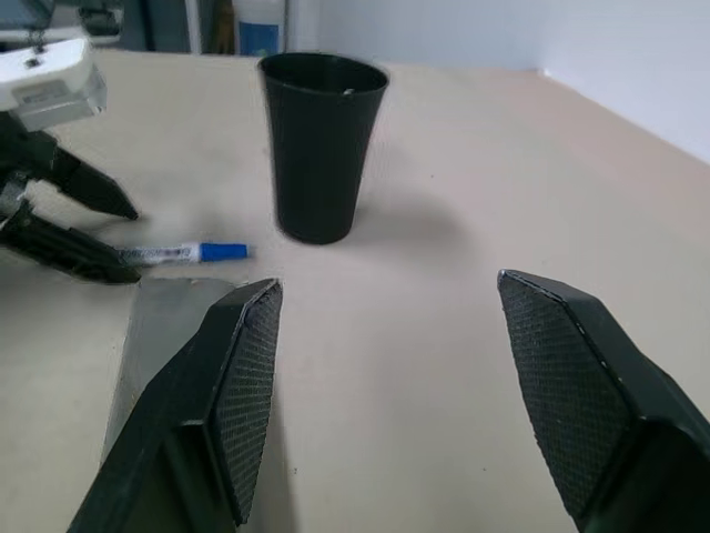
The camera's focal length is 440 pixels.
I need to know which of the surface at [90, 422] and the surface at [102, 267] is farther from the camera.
The surface at [102, 267]
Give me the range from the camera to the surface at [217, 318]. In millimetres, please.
76mm
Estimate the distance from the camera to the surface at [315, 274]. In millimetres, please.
300mm
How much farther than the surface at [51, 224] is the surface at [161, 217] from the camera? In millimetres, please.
84mm
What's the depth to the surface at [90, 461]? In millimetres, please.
187mm
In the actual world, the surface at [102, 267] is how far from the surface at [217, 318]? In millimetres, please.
224mm
